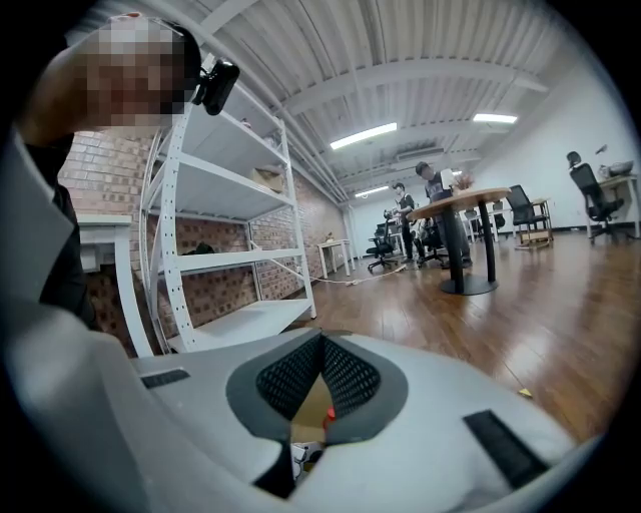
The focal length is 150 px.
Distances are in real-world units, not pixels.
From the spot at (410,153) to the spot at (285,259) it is 418 cm.
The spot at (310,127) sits 246 cm from the camera.
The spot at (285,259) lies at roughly 208 cm from the camera.
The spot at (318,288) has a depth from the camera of 238 cm.
